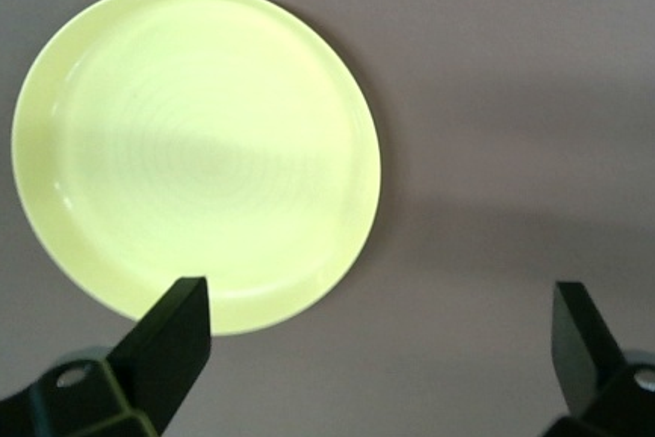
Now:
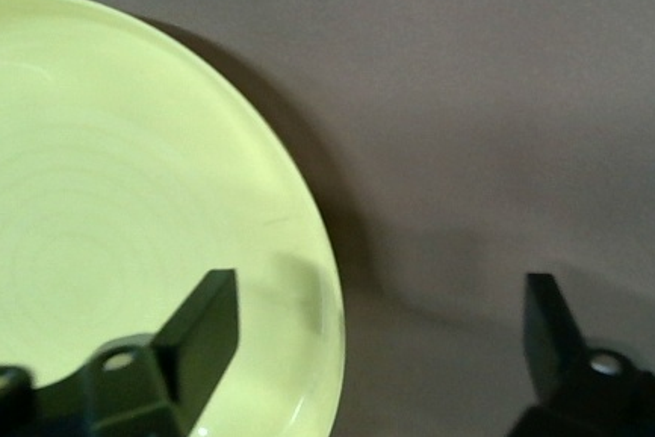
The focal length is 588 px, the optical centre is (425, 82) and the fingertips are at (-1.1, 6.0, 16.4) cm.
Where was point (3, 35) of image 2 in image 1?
[151, 13]
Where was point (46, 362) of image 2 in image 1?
[197, 209]
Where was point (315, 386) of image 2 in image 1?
[353, 219]
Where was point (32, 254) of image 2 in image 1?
[179, 144]
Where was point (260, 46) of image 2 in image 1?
out of view
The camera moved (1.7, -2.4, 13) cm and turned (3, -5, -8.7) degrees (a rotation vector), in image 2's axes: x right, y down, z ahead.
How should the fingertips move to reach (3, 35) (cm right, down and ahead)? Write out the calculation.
Match in image 1: (151, 13)
Lens distortion: small
With the camera's turn undone = (151, 13) rotated by (-3, 5, 8.7) degrees = (223, 11)
Shift in x = 223 - 3 = 220 px
Pixels from centre = 223 - 425 = -202 px
Depth = (focal length · move right - pixels from centre · move ahead) / shift = (588 · 1.7 - (-202) · 13) / 220 = (999.6 - (-2626)) / 220 = 3625.6 / 220 = 16.5 cm
Right of the camera ≈ -12.0 cm
Down from the camera ≈ -1.3 cm
From the fingertips = (right, down, depth) - fingertips = (-12.0, -1.3, 16.5) - (-1.1, 6.0, 16.4) = (-10.9, -7.3, 0.1) cm
Between the fingers? no
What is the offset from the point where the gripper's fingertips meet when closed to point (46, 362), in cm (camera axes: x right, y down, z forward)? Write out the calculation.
Match in image 1: (197, 209)
Lens distortion: small
With the camera's turn undone = (197, 209) rotated by (-3, 5, 8.7) degrees = (234, 205)
Shift in x = 234 - 46 = 188 px
Pixels from centre = 234 - 425 = -191 px
Depth = (focal length · move right - pixels from centre · move ahead) / shift = (588 · 1.7 - (-191) · 13) / 188 = (999.6 - (-2483)) / 188 = 3482.6 / 188 = 18.5 cm
Right of the camera ≈ -12.1 cm
Down from the camera ≈ 8.9 cm
From the fingertips = (right, down, depth) - fingertips = (-12.1, 8.9, 18.5) - (-1.1, 6.0, 16.4) = (-11.0, 2.9, 2.1) cm
Between the fingers? no
